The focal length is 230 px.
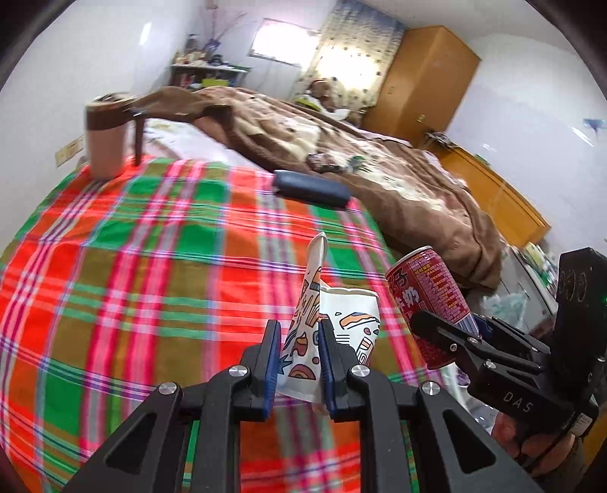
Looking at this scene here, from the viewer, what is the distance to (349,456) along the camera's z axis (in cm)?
13.7

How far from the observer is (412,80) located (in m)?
1.40

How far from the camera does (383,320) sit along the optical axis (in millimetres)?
251

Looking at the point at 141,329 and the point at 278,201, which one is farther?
the point at 278,201

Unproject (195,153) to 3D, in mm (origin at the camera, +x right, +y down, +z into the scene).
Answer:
(-271, -292, 509)

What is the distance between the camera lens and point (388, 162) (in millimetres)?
1179

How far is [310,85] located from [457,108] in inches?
59.96

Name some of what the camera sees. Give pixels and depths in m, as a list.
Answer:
- plaid cloth (152, 247): 0.210 m
- crushed white paper cup (304, 341): 0.112 m
- red can (428, 300): 0.146 m

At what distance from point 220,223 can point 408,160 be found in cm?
161.3

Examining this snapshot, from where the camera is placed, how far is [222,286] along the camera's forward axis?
212 mm

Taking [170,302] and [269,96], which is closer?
[170,302]

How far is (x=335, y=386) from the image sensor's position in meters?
0.07

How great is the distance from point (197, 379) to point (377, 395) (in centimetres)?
13.8

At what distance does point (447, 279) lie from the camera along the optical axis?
146mm

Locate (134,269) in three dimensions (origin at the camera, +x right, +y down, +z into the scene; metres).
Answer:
(-0.161, 0.003, 0.185)

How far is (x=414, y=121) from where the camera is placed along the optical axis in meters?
1.62

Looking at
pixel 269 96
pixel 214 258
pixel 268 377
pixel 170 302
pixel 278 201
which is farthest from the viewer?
pixel 269 96

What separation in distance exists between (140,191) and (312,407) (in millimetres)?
335
